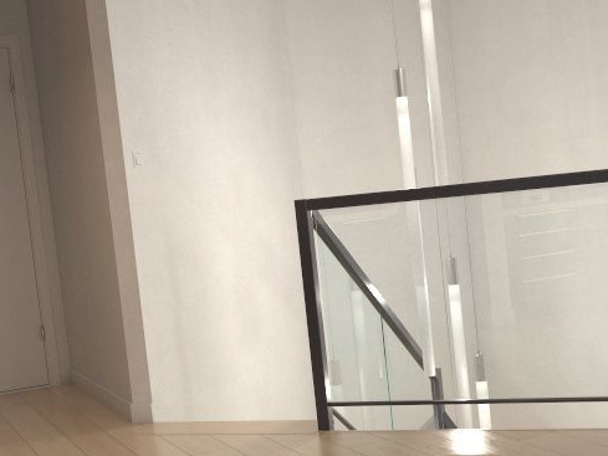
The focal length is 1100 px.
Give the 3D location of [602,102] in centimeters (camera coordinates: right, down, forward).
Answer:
(169, -71, 636)

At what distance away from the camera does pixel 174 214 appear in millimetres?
5637

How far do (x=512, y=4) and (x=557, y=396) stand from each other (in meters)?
3.39

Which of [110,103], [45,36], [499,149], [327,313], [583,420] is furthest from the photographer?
[499,149]

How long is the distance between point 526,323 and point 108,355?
2.30 metres

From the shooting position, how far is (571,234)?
170 inches

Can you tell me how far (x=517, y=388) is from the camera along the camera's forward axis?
444 cm

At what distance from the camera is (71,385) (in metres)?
6.59

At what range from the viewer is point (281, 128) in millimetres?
7060

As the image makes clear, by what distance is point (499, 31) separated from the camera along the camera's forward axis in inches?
284

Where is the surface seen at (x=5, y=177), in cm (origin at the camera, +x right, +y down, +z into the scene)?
(-179, -30, 655)

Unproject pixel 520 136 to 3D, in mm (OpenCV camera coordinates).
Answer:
(1380, -586, 7125)

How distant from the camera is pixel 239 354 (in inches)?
244

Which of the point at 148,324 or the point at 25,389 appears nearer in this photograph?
the point at 148,324

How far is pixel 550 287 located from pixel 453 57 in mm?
3673

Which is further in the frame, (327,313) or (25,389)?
(25,389)

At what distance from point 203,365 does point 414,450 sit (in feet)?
5.95

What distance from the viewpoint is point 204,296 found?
5867mm

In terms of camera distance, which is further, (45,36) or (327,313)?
(45,36)

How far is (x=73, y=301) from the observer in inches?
250

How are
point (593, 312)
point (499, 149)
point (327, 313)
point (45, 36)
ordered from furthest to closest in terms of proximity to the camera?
point (499, 149), point (45, 36), point (327, 313), point (593, 312)

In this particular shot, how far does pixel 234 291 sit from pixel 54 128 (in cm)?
139

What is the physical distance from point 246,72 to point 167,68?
1.00 m
